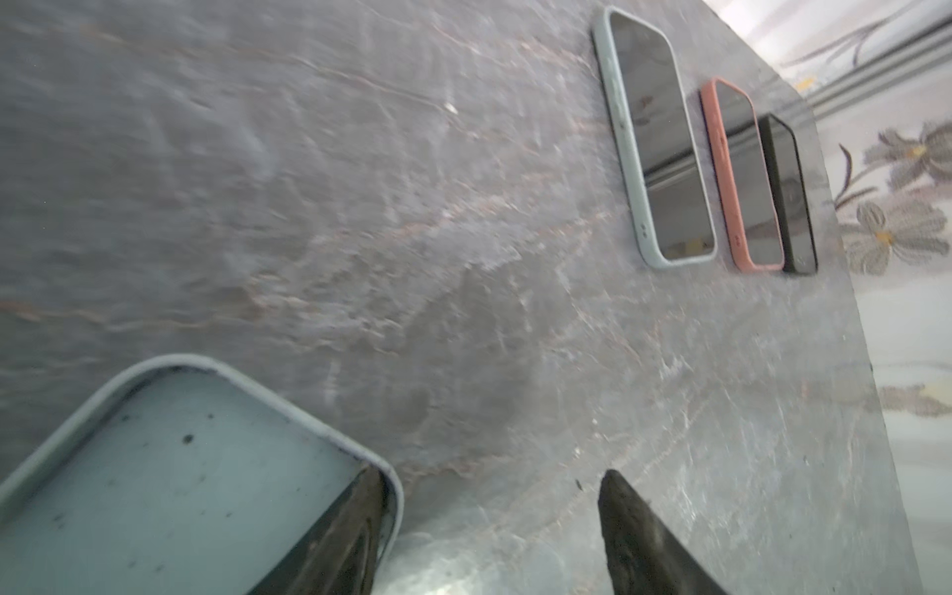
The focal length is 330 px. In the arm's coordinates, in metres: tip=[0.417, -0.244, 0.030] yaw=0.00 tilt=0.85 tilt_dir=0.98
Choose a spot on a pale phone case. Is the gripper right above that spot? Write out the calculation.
Pale phone case: pixel (623, 127)
Spot straight below the gripper: (447, 466)
Error right in the picture ≈ 0.104 m
Error up in the picture ≈ 0.158 m
Picture right, in the arm's axes = (cos(yaw), sin(yaw)) = (cos(0.00), sin(0.00)) = (1.000, 0.000)
Picture up, in the arm's axes = (-sin(yaw), cos(yaw)) = (0.000, 1.000)
Move = error right × picture right + error up × picture up = 0.104 × (1.000, 0.000) + 0.158 × (0.000, 1.000) = (0.104, 0.158) m
Target = tip + move = (0.417, -0.244) + (0.104, 0.158) = (0.521, -0.086) m
Distance to move = √(0.104² + 0.158²) = 0.189 m
Lined up (within 0.02 m)? 0.189 ≥ 0.02, so no
